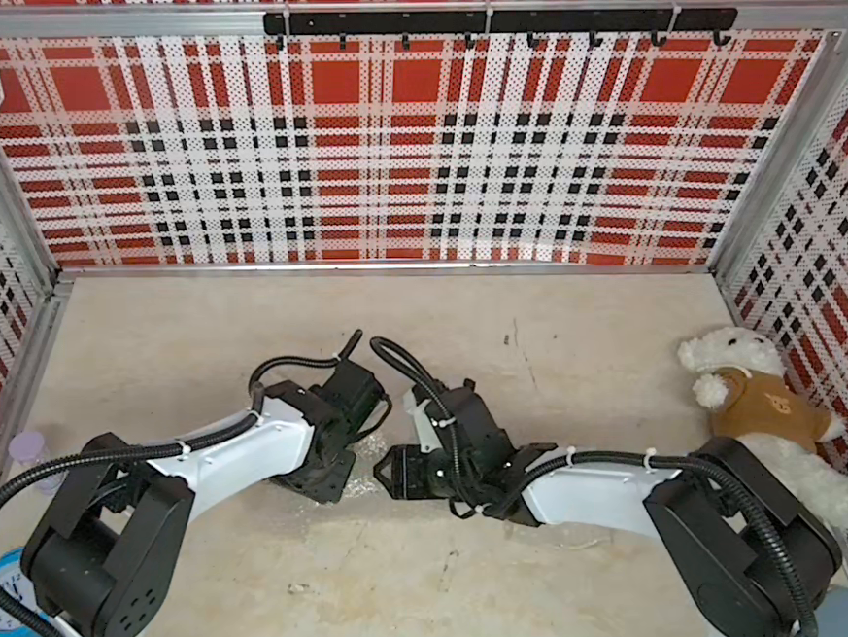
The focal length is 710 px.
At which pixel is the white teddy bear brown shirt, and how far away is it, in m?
(739, 375), 0.980 m
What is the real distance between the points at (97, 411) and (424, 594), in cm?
54.5
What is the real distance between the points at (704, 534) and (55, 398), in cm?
90.7
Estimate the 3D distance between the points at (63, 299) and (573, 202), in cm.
87.9
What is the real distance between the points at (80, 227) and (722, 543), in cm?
106.8
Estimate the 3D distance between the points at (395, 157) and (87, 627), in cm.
83.3
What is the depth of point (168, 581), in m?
0.533
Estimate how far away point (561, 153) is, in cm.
111.5
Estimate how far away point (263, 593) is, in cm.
88.1
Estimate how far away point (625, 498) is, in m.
0.568
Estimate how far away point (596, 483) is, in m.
0.601
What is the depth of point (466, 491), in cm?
73.6
